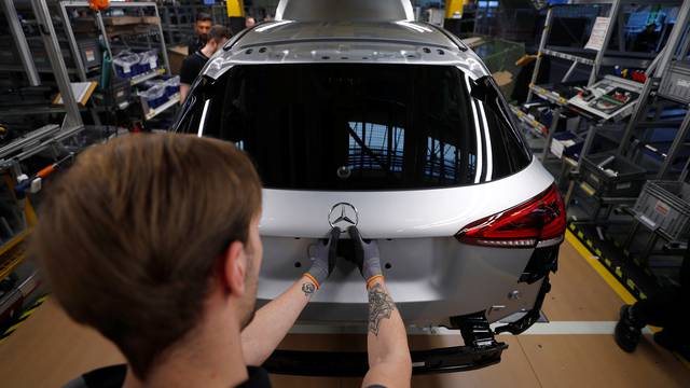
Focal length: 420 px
The real width of the car rear hatch is roughly 1.34 m.
The real width of the gray work glove at pixel (323, 258) is roughly 0.10 m.
Along the camera's viewing axis, the rear windshield is 1.59 m out.
Relative to the camera, the car rear hatch sits at a depth of 1.48 m.
Measured from the camera, the gray storage bin at pixel (612, 175) is 2.75 m away.
